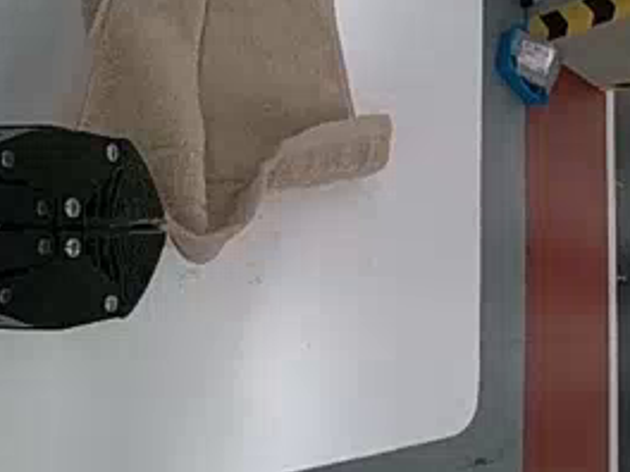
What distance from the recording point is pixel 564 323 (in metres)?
2.294

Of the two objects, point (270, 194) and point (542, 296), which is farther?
point (542, 296)

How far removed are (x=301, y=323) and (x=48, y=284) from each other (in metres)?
0.244

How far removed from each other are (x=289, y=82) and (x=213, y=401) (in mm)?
228

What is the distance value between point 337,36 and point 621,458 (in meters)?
3.012

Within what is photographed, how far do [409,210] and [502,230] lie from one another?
167.4 cm

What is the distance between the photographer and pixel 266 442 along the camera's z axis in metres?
0.364

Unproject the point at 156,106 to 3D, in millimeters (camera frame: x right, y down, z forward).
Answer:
(-88, -72, 288)

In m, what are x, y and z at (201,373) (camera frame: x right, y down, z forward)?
(-0.072, 0.088, 0.337)

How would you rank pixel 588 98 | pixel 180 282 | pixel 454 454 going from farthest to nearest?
pixel 588 98
pixel 454 454
pixel 180 282

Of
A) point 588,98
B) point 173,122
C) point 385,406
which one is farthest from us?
point 588,98

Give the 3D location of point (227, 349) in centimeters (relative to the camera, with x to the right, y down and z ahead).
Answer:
(-5.8, 7.5, 34.9)

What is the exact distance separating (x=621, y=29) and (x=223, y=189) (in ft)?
7.692

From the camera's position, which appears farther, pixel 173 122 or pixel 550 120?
pixel 550 120

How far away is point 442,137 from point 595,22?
78.52 inches

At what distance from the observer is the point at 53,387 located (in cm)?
28.4

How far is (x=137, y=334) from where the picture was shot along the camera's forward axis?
0.313 meters

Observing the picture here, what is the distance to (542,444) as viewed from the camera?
212.7 centimetres

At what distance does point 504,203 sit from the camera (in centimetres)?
202.7

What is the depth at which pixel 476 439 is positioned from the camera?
1.833 meters

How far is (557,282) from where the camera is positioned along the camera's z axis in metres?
2.271

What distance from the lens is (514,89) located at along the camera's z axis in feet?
6.892

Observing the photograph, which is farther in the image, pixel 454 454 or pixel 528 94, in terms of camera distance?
pixel 528 94
